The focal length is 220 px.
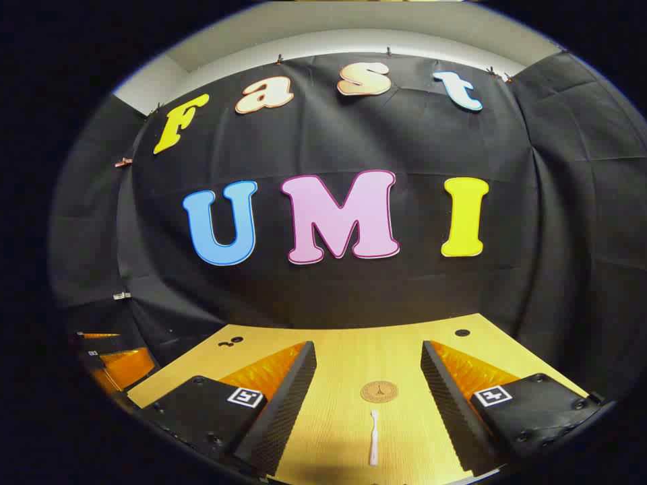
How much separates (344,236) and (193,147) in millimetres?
720

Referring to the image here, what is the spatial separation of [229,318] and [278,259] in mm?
402

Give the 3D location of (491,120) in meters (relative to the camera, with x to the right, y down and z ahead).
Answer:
(0.637, -0.582, 0.534)

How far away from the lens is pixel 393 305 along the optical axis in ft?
2.269

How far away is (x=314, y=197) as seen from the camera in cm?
64.9

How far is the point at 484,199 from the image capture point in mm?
590

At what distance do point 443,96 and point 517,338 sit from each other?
3.738 ft

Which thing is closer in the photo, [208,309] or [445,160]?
[445,160]

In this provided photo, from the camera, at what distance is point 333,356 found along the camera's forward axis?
0.558m

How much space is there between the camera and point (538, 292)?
18.90 inches

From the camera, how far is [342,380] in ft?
1.423

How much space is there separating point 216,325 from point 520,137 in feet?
5.253

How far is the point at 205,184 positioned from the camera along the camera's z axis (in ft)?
2.218

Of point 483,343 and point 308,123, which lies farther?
point 308,123

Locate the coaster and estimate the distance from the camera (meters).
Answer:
[379,391], 0.371 meters

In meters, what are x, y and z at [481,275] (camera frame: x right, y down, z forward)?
(0.569, 0.137, 0.629)

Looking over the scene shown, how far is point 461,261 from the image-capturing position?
2.080ft
